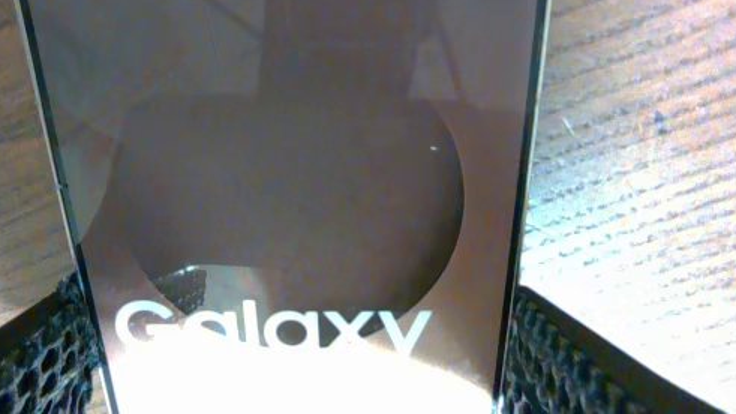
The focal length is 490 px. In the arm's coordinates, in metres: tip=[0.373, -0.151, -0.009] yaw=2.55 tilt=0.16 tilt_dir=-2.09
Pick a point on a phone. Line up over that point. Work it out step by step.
Phone: at (287, 23)
Spot straight below the gripper: (297, 317)
Gap right in the picture ≈ -0.002 m
Gap up in the picture ≈ 0.055 m
Picture right, in the arm's axes = (cos(yaw), sin(yaw)) = (cos(2.55), sin(2.55)) = (-0.830, 0.558)
Picture up, in the arm's axes = (-sin(yaw), cos(yaw)) = (-0.558, -0.830)
Move = gap right × picture right + gap up × picture up = -0.002 × (-0.830, 0.558) + 0.055 × (-0.558, -0.830) = (-0.029, -0.047) m
New position = tip + move = (0.373, -0.151) + (-0.029, -0.047) = (0.344, -0.198) m
Distance to move = √((-0.029)² + (-0.047)²) = 0.055 m
Lined up already (within 0.02 m)? 0.055 ≥ 0.02, so no
